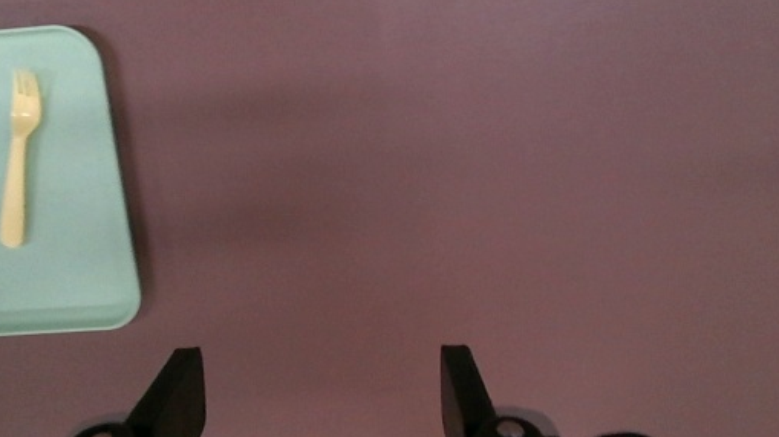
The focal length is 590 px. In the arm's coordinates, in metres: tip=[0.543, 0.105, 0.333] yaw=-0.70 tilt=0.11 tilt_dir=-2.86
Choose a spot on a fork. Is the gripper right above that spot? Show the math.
Fork: pixel (25, 110)
Where the gripper would land: (366, 145)
Offset right in the image: about -0.281 m
Offset up in the image: about 0.033 m
Image right, in the arm's axes = (cos(yaw), sin(yaw)) = (cos(-0.70), sin(-0.70)) = (0.765, -0.644)
Image up, in the arm's axes = (-sin(yaw), cos(yaw)) = (0.644, 0.765)
Move = offset right * image right + offset up * image up = -0.281 * (0.765, -0.644) + 0.033 * (0.644, 0.765) = (-0.194, 0.206) m
Goal = tip + move = (0.543, 0.105) + (-0.194, 0.206) = (0.349, 0.311) m
Length of the move = sqrt((-0.194)^2 + 0.206^2) = 0.283 m
Lined up (within 0.02 m)? 0.283 >= 0.02, so no
